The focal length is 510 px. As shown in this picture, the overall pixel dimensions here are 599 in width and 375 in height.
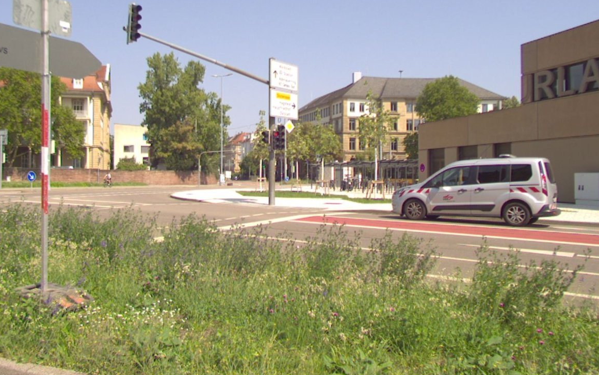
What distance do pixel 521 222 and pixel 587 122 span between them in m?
11.6

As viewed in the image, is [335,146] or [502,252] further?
[335,146]

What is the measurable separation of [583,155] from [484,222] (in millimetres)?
10937

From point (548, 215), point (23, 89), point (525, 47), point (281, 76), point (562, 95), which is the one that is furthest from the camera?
point (23, 89)

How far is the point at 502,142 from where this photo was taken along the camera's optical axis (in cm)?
2790

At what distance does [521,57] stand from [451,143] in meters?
6.74

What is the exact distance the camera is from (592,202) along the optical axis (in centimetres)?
2240

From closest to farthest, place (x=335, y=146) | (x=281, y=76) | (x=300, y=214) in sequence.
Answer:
(x=300, y=214) < (x=281, y=76) < (x=335, y=146)

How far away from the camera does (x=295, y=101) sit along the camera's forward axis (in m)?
23.0

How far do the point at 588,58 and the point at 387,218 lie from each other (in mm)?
13261

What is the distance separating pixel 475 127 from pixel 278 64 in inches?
516

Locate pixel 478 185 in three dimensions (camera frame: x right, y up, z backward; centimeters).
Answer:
(477, 8, -1456)

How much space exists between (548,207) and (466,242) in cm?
414

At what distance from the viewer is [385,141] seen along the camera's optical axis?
25535 millimetres

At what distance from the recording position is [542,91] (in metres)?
26.1

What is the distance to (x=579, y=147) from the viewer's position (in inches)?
923

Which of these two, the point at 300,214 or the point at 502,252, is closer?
the point at 502,252

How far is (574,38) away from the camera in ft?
77.4

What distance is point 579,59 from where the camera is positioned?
23322mm

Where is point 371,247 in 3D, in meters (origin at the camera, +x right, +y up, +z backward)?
(1.33, -1.10, -10.12)

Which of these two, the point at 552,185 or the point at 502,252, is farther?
the point at 552,185

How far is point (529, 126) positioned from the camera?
26038mm

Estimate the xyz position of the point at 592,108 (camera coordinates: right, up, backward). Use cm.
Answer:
(1210, 325, -2286)
